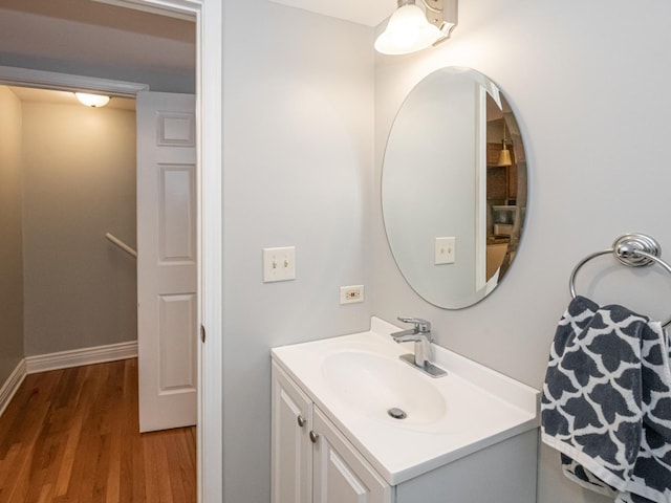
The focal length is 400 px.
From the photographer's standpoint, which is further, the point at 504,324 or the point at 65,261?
the point at 65,261

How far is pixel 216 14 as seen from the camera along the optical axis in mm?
1300

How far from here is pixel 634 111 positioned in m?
0.82

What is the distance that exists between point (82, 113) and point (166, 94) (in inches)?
56.1

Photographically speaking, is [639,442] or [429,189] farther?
[429,189]

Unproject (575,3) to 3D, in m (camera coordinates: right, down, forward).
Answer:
(0.55, -0.57, 0.92)

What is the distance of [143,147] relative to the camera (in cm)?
222

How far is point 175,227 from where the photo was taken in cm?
235

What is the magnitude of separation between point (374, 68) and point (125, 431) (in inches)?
94.5

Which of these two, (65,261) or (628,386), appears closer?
(628,386)

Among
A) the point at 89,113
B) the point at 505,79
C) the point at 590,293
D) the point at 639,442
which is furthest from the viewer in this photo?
the point at 89,113

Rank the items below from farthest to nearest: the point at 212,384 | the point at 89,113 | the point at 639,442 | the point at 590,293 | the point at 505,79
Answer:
the point at 89,113
the point at 212,384
the point at 505,79
the point at 590,293
the point at 639,442

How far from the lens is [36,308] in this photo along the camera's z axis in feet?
10.4

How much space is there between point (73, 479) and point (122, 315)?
5.65 ft

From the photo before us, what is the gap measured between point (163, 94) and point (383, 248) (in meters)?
1.58

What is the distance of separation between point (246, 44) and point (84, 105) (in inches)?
98.5

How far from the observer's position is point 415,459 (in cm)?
85

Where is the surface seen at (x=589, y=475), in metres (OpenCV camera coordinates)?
(0.53, 0.46, 0.83)

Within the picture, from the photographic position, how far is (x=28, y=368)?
3.15 m

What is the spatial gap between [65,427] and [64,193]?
180cm

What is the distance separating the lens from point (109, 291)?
3.42 meters

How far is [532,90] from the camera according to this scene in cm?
103

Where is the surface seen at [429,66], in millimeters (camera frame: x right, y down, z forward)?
(316, -624, 1359)
